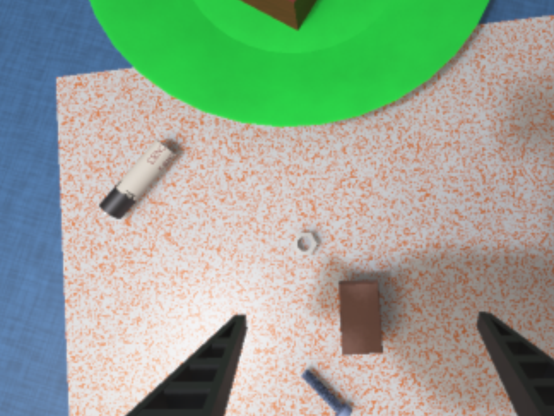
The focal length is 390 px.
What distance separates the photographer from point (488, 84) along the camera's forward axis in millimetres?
229

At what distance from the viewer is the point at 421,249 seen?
0.733 ft

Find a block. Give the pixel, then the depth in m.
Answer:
(359,317), 0.202 m

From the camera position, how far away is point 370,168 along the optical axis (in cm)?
23.4

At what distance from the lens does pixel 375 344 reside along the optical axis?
199mm

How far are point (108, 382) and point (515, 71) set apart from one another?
1.003 feet

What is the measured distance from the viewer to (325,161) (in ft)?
0.78

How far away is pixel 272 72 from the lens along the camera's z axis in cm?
24.0

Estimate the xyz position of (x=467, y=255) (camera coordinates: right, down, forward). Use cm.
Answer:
(11.3, 2.8, 21.9)

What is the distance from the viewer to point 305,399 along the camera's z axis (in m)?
0.22

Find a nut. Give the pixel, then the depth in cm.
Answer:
(298, 238), 22.8 cm

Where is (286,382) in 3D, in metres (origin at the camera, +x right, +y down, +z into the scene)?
(0.007, 0.099, 0.226)

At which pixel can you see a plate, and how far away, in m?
(358, 26), 0.241 m

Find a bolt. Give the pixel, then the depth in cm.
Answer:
(327, 396), 21.5 cm

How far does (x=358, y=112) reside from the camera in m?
0.21

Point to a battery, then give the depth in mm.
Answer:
(137,180), 239 mm
